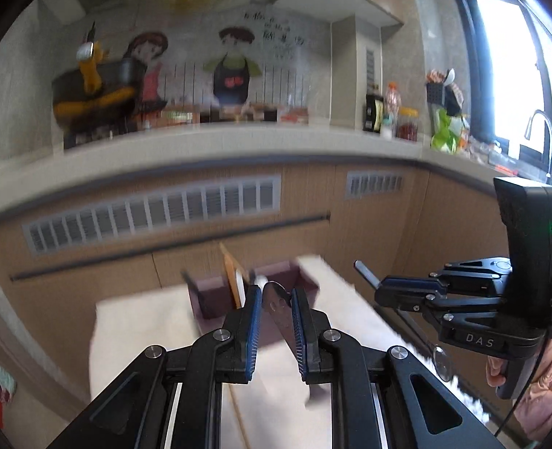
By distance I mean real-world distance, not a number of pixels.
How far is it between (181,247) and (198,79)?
730 millimetres

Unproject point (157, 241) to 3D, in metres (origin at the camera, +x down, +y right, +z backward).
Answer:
(0.031, -0.231, -0.392)

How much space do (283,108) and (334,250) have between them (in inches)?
28.11

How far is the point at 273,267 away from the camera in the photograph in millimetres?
365

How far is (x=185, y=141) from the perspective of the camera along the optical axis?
1.081 ft

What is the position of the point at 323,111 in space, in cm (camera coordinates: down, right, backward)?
(-59.3, 24.8, -104.9)

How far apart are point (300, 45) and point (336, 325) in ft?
3.844

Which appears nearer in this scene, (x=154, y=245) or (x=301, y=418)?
(x=301, y=418)

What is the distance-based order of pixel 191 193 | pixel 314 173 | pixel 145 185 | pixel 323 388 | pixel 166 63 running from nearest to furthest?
1. pixel 323 388
2. pixel 145 185
3. pixel 191 193
4. pixel 314 173
5. pixel 166 63

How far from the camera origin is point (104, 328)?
308 mm

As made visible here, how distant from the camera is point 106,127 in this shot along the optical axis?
0.418m

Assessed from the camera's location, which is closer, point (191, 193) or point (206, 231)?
point (191, 193)

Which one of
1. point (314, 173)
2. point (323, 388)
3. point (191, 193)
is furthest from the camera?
point (314, 173)

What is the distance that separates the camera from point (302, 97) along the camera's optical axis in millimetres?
970

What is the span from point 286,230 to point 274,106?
2.277 ft

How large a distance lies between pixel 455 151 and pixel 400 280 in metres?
0.992

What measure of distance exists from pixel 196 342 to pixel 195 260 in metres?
0.407

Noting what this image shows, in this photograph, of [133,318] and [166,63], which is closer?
[133,318]

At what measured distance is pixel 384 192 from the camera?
642 millimetres

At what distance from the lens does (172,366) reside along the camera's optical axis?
6.0cm

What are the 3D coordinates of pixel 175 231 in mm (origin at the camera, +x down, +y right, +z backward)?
(13, -195, -404)

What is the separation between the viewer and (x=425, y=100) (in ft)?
2.390

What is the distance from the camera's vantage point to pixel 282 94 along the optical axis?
923 mm
